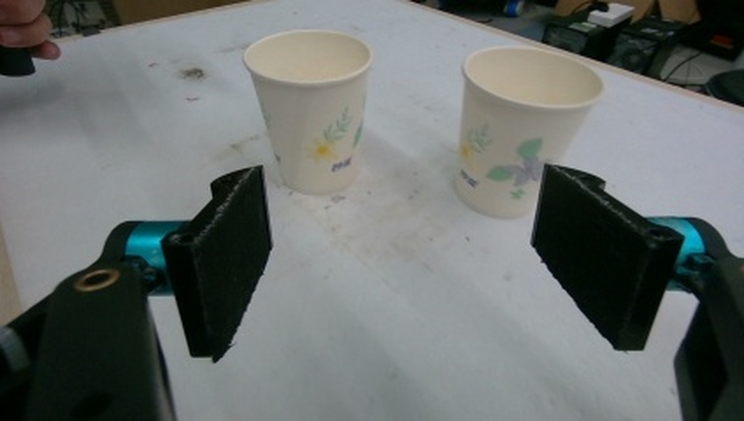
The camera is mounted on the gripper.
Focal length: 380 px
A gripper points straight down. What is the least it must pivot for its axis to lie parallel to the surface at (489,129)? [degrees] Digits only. 7
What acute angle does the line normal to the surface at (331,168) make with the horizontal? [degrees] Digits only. 7
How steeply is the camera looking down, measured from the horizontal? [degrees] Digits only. 43
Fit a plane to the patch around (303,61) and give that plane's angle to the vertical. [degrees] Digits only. 19
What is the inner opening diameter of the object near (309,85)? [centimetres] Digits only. 6.4
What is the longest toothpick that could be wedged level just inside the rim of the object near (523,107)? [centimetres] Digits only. 6.6
